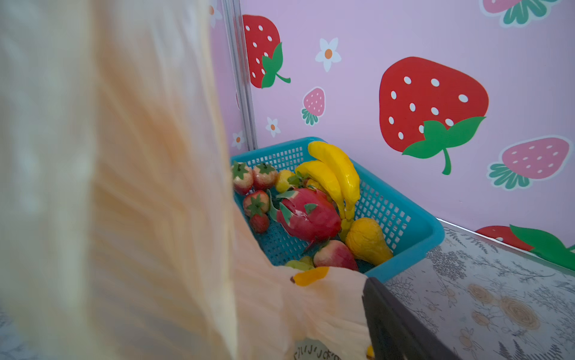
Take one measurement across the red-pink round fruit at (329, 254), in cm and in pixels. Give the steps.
Actual size ≈ 5.8 cm
Endpoints: (316, 253), (353, 256)
Size in the image = √((353 − 316)² + (256 − 253)²) = 37 px
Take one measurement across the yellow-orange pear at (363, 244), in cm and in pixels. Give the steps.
Actual size ≈ 5.8 cm
Endpoints: (351, 251), (383, 234)
Size in the image = √((383 − 351)² + (251 − 234)²) = 36 px
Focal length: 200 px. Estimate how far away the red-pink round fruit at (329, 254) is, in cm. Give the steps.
Distance from the camera = focal length × actual size / size in the image = 200 × 5.8 / 37 = 31.4 cm
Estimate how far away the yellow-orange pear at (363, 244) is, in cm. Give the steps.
Distance from the camera = focal length × actual size / size in the image = 200 × 5.8 / 36 = 32.2 cm
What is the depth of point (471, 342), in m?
0.26
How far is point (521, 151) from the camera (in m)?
0.33
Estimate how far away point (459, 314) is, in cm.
28.4
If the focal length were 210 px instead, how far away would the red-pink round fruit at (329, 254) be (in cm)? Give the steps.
Distance from the camera = focal length × actual size / size in the image = 210 × 5.8 / 37 = 32.9 cm
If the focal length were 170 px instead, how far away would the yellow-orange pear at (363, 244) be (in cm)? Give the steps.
Distance from the camera = focal length × actual size / size in the image = 170 × 5.8 / 36 = 27.4 cm
